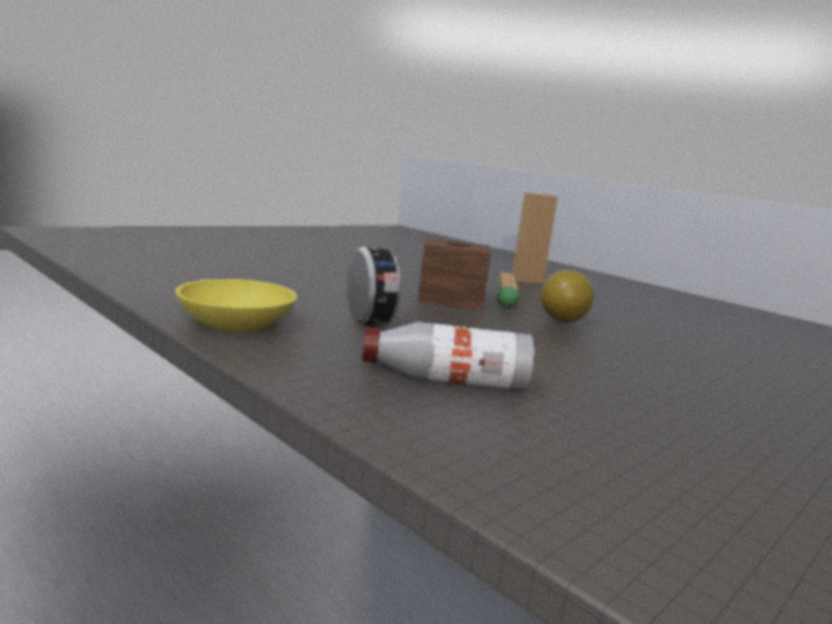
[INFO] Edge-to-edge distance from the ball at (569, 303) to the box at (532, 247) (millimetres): 202
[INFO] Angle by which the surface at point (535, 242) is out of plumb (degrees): 0
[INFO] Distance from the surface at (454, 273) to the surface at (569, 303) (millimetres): 150
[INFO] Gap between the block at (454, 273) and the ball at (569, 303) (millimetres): 71
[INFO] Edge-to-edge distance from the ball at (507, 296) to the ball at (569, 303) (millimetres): 32
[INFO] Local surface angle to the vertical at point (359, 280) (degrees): 0
